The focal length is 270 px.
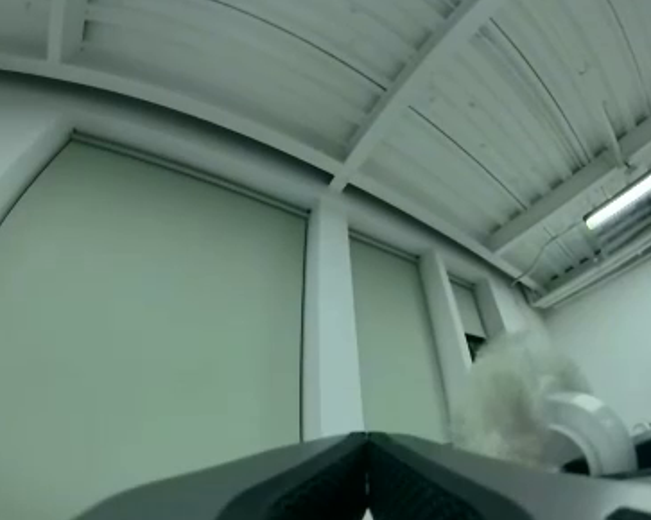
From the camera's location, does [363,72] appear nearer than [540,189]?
Yes

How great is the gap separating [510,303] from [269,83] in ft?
9.178

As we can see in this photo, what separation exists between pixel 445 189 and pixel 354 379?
1592 millimetres

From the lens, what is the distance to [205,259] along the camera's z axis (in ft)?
4.129

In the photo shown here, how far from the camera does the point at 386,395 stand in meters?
1.289

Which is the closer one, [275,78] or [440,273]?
[275,78]

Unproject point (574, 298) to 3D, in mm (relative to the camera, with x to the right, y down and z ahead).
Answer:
(3063, 387, 2495)

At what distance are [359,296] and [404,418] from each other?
29.63 inches

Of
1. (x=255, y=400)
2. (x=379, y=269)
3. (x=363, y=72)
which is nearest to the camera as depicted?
(x=255, y=400)

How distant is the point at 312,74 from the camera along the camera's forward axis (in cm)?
138.6

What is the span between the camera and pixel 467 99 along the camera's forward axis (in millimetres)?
1423

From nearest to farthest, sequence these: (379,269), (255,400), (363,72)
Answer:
(255,400)
(363,72)
(379,269)

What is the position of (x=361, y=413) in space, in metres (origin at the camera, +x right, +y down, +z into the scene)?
(0.137, 0.639, 1.009)

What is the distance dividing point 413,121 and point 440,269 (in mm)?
1087

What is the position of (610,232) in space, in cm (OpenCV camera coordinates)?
(306.0, -43.3, 202.4)

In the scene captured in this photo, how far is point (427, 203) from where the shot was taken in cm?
206.5

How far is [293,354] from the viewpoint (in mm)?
1201

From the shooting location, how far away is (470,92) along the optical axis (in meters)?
1.384

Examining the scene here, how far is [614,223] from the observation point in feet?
6.478

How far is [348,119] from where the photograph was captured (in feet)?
5.214

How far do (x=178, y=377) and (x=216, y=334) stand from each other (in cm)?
23.2

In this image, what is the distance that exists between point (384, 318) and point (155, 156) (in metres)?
1.634
